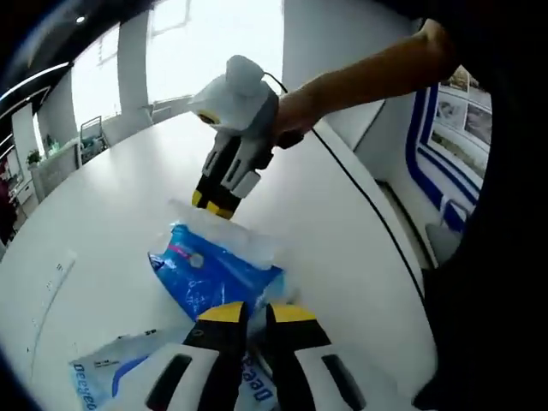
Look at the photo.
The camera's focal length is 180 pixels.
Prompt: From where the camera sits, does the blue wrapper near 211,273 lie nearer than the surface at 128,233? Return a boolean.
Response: true

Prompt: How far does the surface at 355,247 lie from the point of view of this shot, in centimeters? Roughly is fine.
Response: 23 centimeters

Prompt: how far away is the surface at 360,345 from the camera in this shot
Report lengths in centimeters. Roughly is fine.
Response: 13 centimeters

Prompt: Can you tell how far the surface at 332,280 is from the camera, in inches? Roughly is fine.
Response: 8 inches

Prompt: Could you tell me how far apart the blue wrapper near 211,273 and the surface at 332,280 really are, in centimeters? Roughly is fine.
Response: 14 centimeters

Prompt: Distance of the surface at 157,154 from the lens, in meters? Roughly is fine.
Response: 0.52 meters

